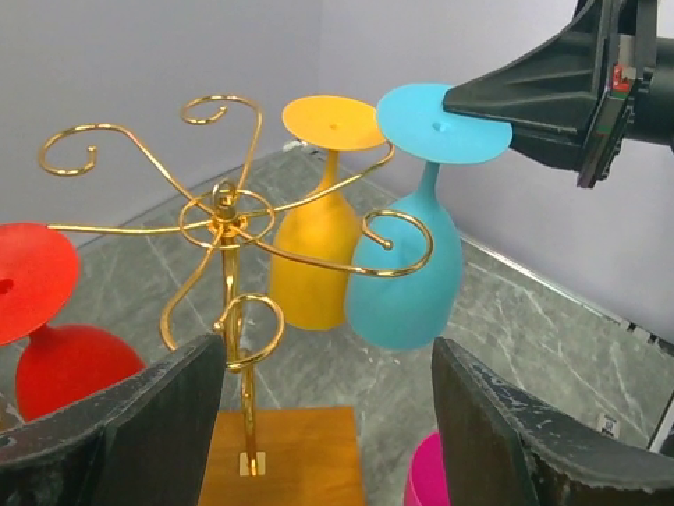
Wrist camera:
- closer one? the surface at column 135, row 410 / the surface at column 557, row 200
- the surface at column 135, row 410
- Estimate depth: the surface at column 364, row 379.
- 63.0 centimetres
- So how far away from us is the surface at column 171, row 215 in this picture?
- 83.5 centimetres
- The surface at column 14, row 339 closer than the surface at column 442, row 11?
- yep
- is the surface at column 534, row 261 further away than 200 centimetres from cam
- nope
